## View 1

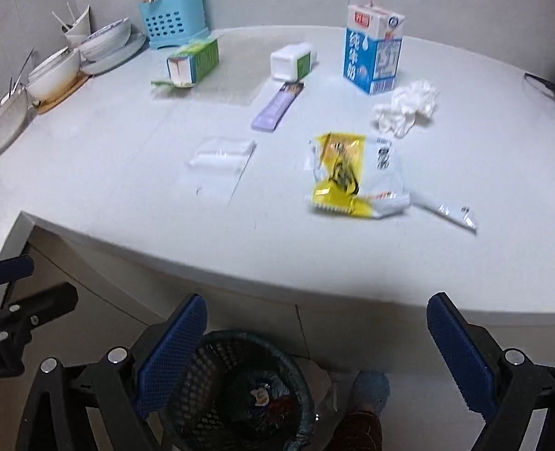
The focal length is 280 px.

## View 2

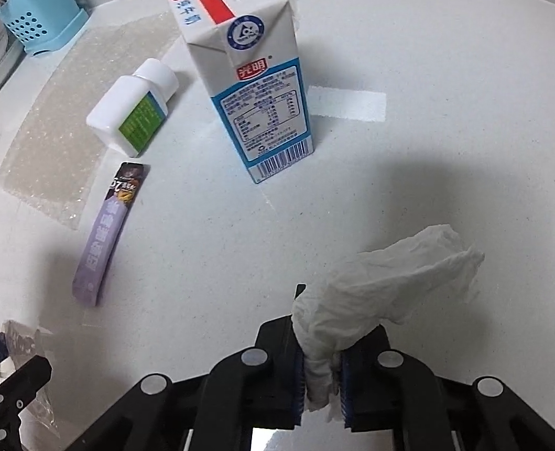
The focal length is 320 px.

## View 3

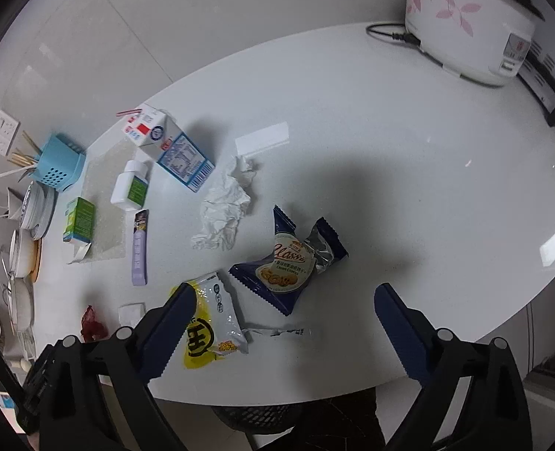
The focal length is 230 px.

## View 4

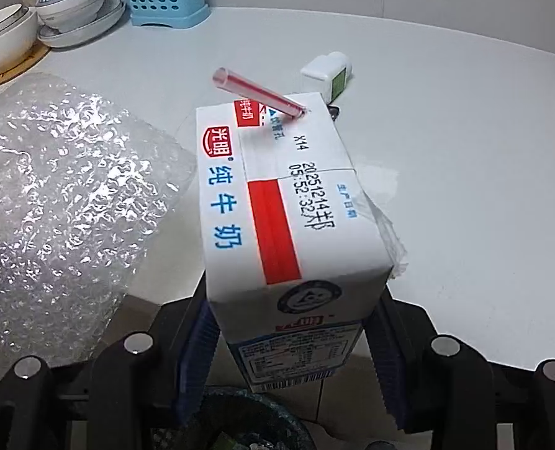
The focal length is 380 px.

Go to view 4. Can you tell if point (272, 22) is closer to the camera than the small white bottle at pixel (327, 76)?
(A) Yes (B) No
(B)
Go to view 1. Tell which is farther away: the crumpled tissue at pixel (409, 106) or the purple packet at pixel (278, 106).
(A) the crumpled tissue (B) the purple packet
(B)
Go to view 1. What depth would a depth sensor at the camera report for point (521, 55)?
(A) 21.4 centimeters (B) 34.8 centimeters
(B)
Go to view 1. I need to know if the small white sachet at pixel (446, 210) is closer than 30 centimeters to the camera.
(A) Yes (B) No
(A)
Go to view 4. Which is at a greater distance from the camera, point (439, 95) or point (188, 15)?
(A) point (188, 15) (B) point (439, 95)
(A)
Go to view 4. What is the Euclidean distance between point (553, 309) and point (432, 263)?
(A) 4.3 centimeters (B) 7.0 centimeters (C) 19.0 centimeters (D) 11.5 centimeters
(D)
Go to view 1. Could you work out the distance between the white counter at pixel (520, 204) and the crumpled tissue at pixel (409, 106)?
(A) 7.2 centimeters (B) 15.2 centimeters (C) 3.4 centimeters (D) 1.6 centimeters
(B)
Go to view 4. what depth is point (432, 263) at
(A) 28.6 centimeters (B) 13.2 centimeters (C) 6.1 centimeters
(A)
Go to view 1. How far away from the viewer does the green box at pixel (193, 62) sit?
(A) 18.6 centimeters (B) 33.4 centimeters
(B)
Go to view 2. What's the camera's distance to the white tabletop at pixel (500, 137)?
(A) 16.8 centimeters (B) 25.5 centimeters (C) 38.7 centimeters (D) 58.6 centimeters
(A)
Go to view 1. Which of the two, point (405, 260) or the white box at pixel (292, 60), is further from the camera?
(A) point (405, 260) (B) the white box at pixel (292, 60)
(B)
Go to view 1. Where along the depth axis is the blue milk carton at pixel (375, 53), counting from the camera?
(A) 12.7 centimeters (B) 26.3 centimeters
(B)
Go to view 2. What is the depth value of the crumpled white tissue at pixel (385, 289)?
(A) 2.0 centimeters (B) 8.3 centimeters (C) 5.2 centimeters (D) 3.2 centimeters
(B)
